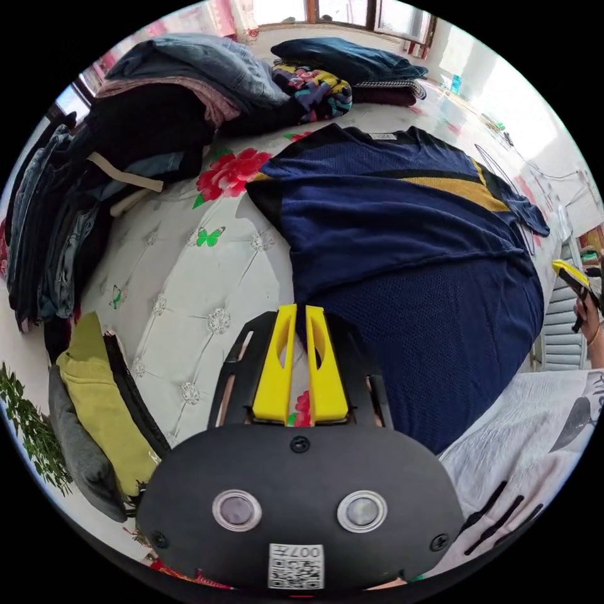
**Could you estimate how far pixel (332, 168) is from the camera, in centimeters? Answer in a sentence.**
Measured from the camera, pixel (332, 168) is 23.9 cm away.

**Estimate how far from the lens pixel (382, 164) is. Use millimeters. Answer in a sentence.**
Pixel (382, 164) appears at a camera distance of 237 mm.

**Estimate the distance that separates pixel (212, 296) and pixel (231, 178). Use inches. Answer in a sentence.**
The straight-line distance between pixel (212, 296) and pixel (231, 178) is 8.6 in.

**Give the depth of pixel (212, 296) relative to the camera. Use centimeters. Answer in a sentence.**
Relative to the camera, pixel (212, 296) sits at a depth of 22.7 cm.

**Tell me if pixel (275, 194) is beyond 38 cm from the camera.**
No.

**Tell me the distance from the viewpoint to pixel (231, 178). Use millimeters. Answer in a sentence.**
Relative to the camera, pixel (231, 178) sits at a depth of 256 mm.

